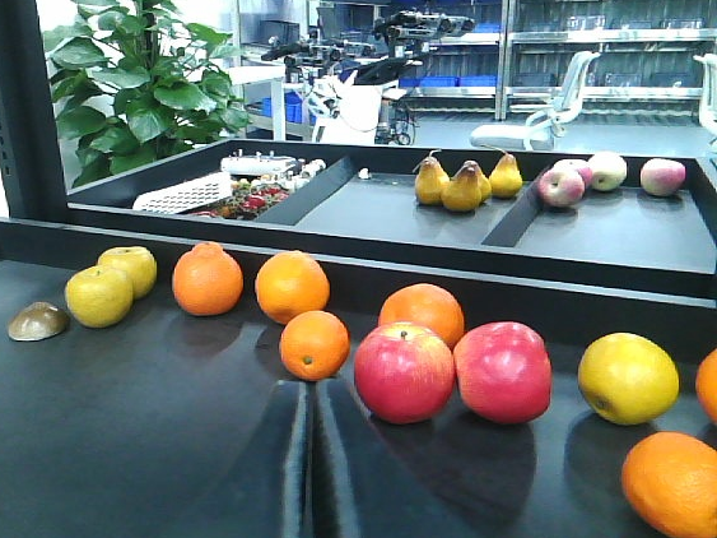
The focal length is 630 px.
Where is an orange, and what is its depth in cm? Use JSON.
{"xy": [670, 468], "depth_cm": 44.4}
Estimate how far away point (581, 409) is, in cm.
62.1
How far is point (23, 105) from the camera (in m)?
1.02
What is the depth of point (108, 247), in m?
0.98
